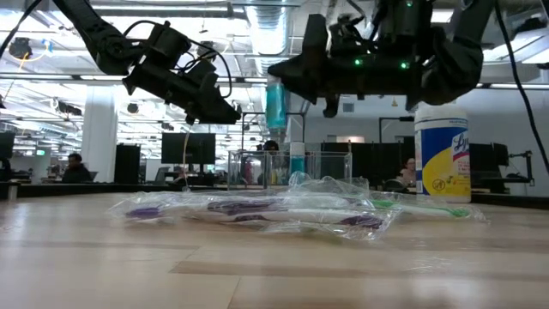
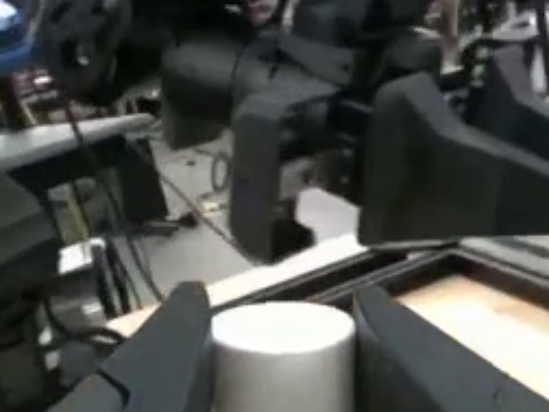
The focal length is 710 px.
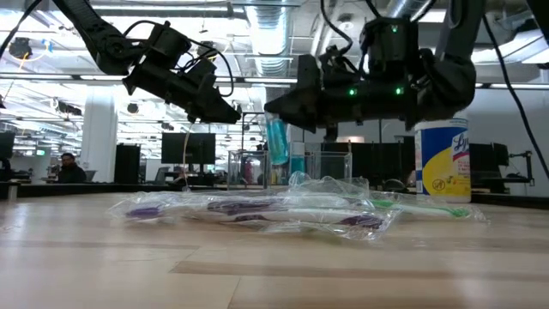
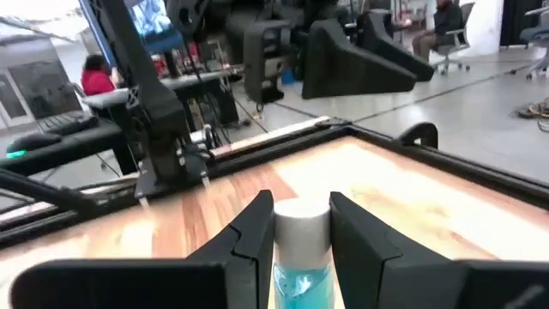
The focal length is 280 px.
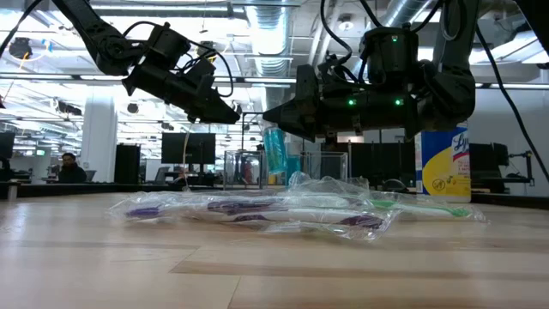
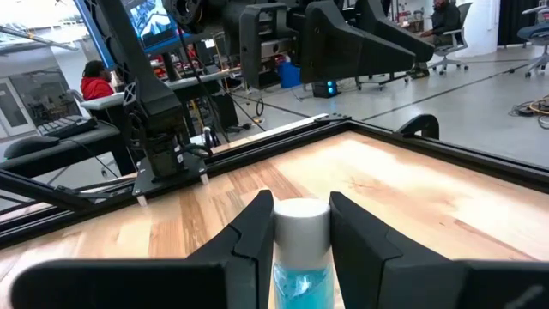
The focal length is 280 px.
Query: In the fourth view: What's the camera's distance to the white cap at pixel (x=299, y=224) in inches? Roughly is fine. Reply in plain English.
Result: Roughly 4 inches.
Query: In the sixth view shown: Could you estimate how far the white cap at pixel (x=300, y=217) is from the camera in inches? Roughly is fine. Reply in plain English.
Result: 4 inches.
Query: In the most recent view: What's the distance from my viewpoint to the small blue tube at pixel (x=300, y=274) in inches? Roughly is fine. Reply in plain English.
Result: Looks like 4 inches.
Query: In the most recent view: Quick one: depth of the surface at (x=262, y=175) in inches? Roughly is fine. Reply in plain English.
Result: It's 18 inches away.
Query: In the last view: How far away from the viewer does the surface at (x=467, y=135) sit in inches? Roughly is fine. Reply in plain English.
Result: About 95 inches from the camera.
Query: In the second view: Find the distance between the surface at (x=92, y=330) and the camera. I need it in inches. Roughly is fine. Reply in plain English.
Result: Depth: 21 inches.
